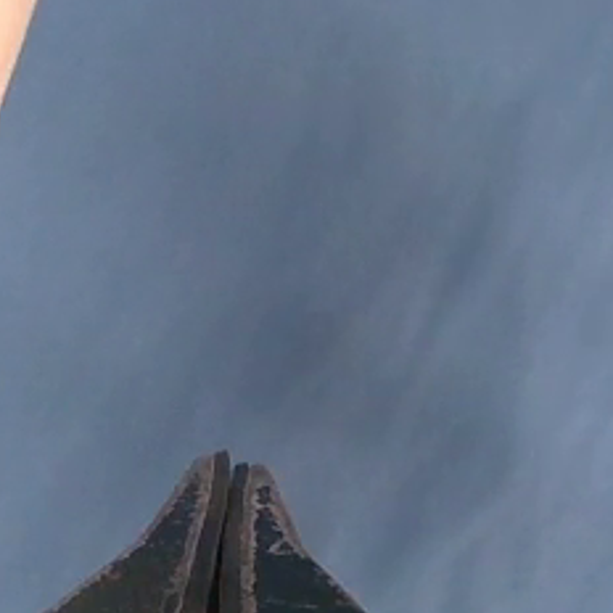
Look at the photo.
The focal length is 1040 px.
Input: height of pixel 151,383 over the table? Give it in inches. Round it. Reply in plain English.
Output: It's 0 inches up.
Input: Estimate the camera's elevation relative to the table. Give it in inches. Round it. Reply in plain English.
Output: It's 8 inches up.
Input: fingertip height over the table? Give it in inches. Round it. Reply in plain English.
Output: The tips are 3 inches up.
